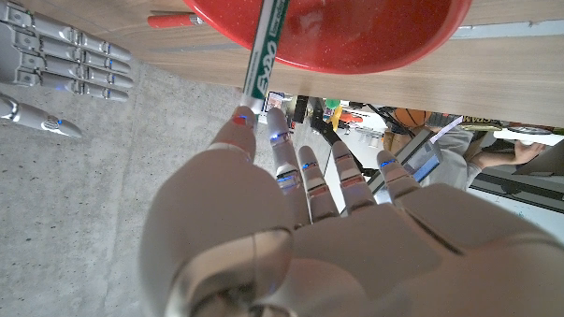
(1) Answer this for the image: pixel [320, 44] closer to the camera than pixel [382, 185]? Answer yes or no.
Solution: yes
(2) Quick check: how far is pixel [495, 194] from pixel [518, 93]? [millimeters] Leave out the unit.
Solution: 1678
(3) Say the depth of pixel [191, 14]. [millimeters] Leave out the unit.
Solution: 282
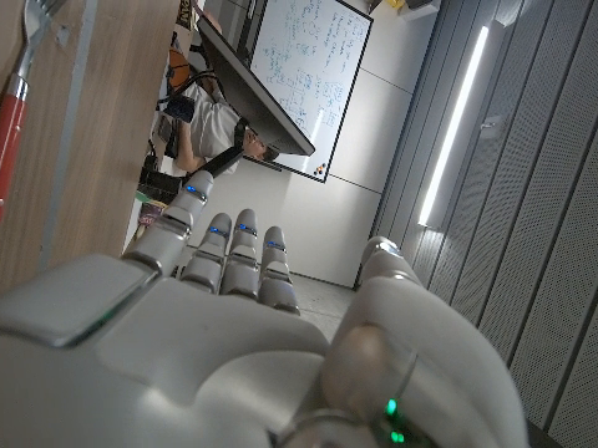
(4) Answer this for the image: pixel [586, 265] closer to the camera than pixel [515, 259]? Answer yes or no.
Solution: yes
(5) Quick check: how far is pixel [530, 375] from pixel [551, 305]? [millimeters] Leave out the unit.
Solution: 290
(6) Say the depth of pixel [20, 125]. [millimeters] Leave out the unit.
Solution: 201
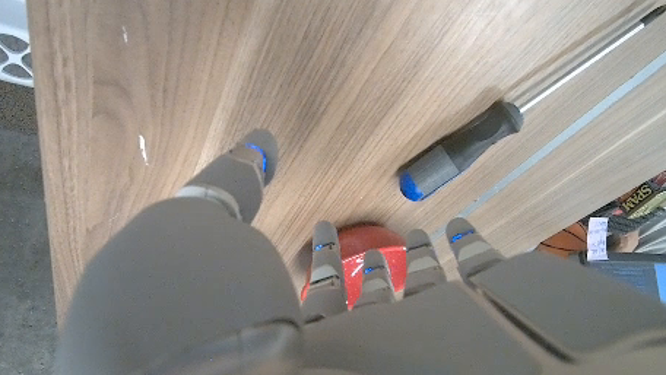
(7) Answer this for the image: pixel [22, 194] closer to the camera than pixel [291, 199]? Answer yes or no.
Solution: no
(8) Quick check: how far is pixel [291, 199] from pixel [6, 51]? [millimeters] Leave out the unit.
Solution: 709
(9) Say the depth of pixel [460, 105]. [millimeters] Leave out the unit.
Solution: 308
